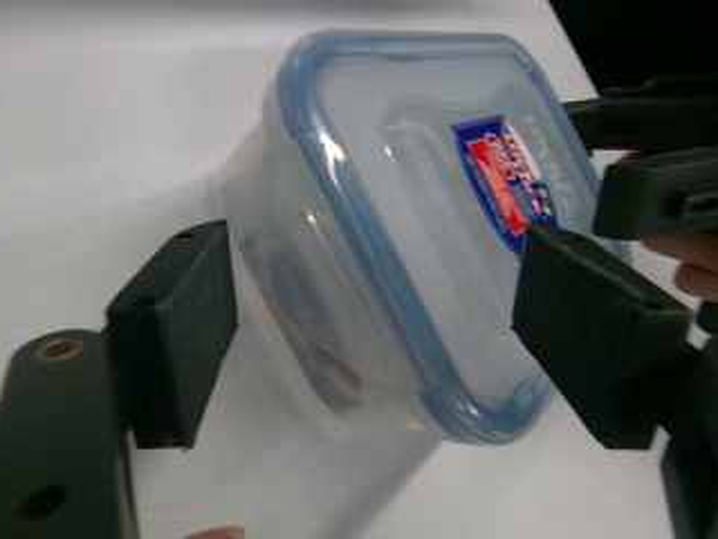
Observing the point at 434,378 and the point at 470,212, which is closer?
the point at 434,378

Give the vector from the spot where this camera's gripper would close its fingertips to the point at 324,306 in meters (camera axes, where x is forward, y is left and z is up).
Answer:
(-0.006, 0.014, -0.006)

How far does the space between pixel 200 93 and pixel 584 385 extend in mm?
123

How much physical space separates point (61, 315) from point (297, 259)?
0.050 meters

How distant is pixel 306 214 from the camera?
0.097m

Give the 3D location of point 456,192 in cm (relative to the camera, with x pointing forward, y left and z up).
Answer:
(11.2, -2.2, 1.8)

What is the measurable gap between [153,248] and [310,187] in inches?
1.82

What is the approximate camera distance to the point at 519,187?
0.432 ft

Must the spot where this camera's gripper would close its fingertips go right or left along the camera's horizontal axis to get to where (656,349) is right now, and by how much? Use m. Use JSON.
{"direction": "right", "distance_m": 0.038}

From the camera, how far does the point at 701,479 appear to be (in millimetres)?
65

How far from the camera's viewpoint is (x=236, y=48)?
15.4 cm

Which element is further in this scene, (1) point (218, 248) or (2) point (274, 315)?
(2) point (274, 315)

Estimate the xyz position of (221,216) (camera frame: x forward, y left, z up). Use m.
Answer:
(0.129, 0.037, 0.014)

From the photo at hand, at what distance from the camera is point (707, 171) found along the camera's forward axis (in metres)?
0.141

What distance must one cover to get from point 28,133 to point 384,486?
0.124m

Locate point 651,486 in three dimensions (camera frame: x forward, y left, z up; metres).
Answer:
(0.240, -0.142, -0.105)

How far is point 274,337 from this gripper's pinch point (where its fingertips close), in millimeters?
36

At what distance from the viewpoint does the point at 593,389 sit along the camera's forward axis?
8.0cm

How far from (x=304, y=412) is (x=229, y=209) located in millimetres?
57

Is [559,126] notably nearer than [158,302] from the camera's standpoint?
No

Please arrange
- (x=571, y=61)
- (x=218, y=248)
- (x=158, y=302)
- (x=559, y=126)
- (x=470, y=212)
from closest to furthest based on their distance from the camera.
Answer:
1. (x=158, y=302)
2. (x=218, y=248)
3. (x=470, y=212)
4. (x=559, y=126)
5. (x=571, y=61)

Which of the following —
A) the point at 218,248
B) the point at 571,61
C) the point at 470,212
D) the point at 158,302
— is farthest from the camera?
the point at 571,61

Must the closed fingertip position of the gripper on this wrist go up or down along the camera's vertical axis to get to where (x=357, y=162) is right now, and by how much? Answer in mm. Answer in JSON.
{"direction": "up", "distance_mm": 23}

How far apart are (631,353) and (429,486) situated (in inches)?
3.57

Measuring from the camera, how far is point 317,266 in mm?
101

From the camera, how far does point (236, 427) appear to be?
0.113 m

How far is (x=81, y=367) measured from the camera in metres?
0.060
